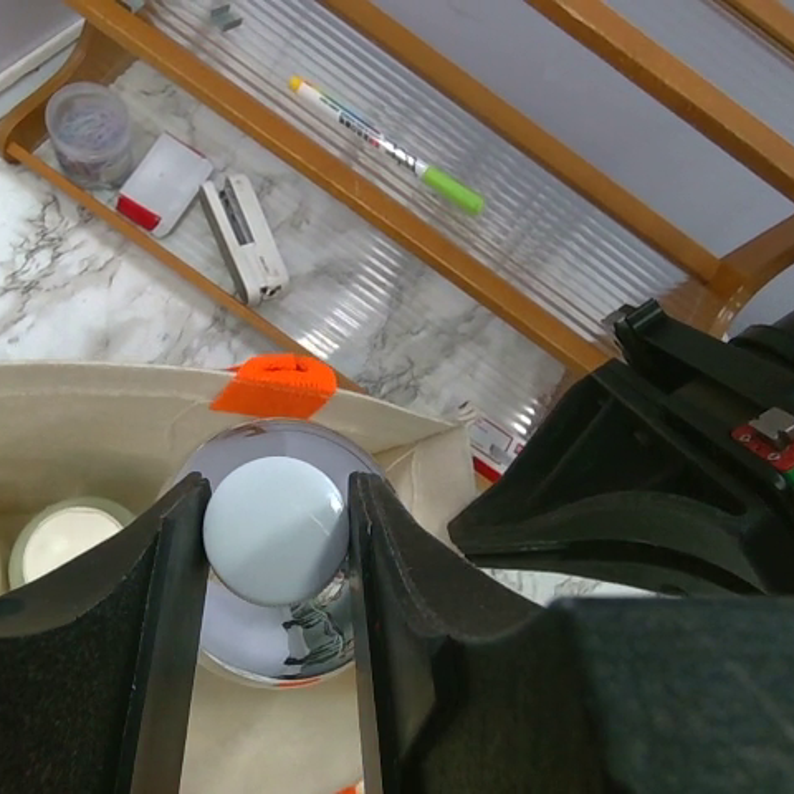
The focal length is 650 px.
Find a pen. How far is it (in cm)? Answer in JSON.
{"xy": [330, 108], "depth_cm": 39.5}
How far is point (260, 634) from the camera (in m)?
0.161
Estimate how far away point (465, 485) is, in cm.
28.0
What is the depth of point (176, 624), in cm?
10.1
